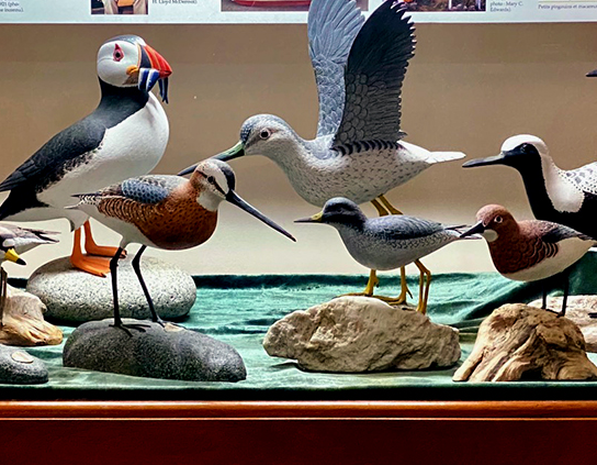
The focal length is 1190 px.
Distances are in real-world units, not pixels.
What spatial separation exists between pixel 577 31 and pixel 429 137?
27cm

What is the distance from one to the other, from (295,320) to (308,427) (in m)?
0.21

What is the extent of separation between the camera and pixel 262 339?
1.78m

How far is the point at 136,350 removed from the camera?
5.65 ft

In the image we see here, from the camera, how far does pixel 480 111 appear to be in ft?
6.03

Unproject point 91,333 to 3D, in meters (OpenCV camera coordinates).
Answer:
(-0.31, 0.15, 1.78)

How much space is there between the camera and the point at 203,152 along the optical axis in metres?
1.81

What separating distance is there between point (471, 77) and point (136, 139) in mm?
508

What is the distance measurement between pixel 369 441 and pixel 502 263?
37cm

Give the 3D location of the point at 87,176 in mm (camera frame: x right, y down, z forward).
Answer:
(-317, -83, 1792)

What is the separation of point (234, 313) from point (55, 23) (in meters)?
0.50

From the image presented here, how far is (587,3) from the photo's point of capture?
1819 mm

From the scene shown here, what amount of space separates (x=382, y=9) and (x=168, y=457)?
72 centimetres

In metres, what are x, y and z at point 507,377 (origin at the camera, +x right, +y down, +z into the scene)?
(0.29, 0.20, 1.67)

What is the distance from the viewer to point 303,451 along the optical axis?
5.24 feet

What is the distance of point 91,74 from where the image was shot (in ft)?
5.88

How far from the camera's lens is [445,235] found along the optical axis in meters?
1.79

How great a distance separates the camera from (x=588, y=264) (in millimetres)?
1905
